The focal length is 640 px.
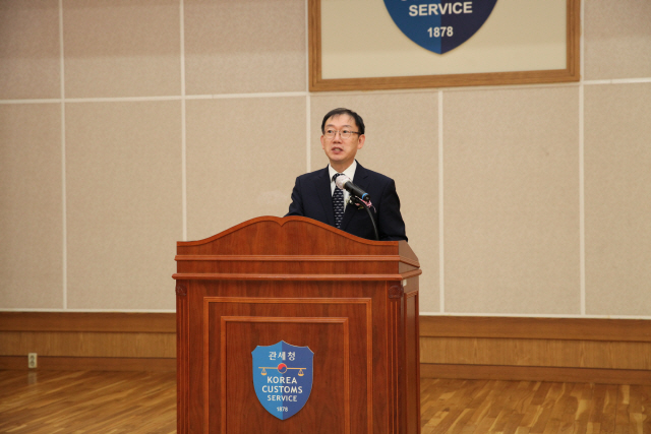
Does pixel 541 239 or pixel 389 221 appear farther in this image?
pixel 541 239

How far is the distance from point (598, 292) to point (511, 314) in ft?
2.05

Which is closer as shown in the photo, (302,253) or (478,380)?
(302,253)

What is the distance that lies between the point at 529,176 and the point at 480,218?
0.46 meters

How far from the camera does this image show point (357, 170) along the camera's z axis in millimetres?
2674

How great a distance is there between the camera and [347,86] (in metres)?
4.82

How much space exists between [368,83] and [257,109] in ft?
2.89

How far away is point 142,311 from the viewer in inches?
200

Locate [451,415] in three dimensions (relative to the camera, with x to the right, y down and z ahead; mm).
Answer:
(727, 1149, 3707)

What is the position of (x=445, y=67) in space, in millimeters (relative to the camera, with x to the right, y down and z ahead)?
(885, -1107, 4738)

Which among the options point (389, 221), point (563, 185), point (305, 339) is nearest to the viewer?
point (305, 339)

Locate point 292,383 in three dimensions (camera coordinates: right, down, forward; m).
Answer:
(-0.10, 0.53, 2.02)

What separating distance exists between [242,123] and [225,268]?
9.89 feet

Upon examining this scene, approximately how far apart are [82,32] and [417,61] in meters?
2.67

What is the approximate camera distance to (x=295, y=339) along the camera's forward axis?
2043 mm

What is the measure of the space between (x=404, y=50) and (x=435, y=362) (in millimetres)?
2347

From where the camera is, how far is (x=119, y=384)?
4629 mm

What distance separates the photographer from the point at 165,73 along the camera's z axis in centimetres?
505

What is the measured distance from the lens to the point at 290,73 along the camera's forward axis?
4.93m

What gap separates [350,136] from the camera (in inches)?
101

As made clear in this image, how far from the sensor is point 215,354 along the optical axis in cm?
210

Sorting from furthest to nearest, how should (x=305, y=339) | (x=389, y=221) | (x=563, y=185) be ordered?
(x=563, y=185)
(x=389, y=221)
(x=305, y=339)

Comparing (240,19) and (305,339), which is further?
(240,19)
